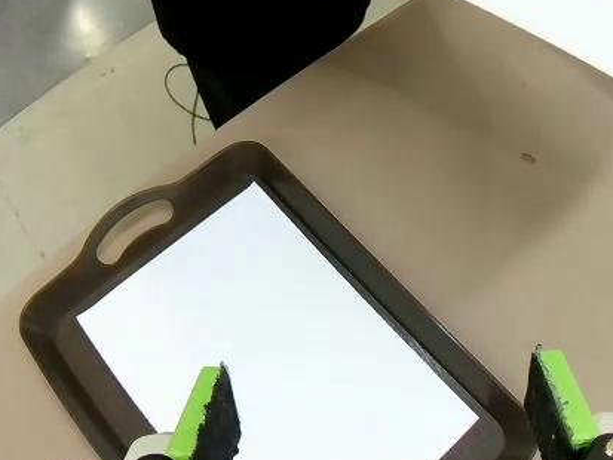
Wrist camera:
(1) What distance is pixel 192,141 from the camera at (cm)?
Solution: Estimated at 156.2 cm.
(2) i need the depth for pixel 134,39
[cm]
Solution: Its depth is about 171.1 cm.
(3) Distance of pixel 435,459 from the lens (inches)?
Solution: Roughly 15.6 in from the viewpoint.
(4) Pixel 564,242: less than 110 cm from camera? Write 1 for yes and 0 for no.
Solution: 1
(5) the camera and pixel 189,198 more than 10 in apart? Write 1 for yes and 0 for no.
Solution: 1
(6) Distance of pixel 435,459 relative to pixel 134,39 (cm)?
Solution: It's about 171.0 cm.
